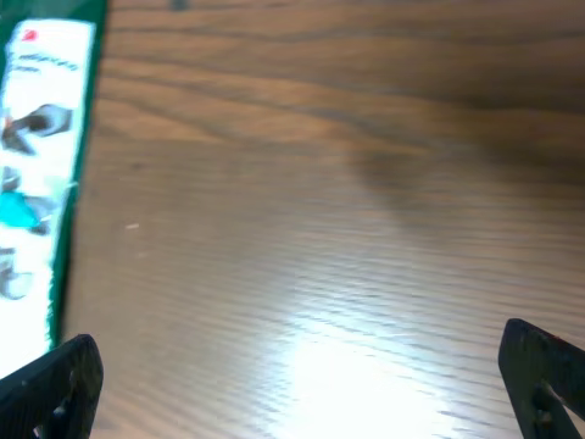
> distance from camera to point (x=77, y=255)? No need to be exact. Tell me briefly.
Close to 25 cm.
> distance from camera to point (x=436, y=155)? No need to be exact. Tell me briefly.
Close to 17 cm.
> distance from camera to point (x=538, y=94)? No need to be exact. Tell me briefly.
Close to 15 cm.
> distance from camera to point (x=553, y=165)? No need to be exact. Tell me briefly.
Close to 15 cm.
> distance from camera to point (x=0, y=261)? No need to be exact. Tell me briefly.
Close to 26 cm.
